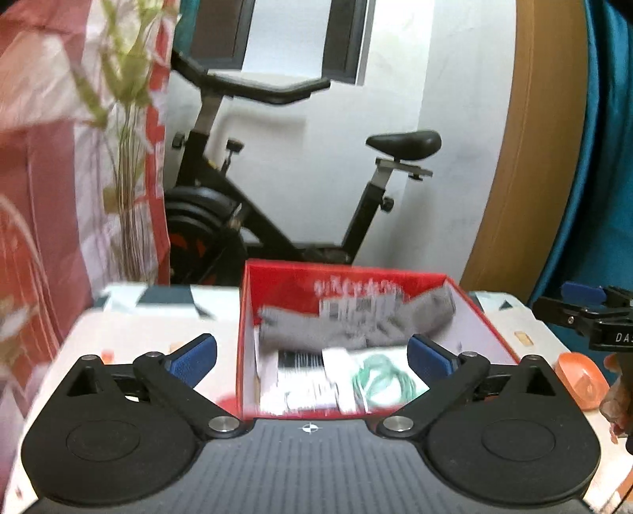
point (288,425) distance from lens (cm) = 6
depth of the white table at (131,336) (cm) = 38
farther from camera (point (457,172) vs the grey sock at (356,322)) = point (457,172)
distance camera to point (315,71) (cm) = 105
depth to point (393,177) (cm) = 120
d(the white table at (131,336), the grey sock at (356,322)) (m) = 0.34
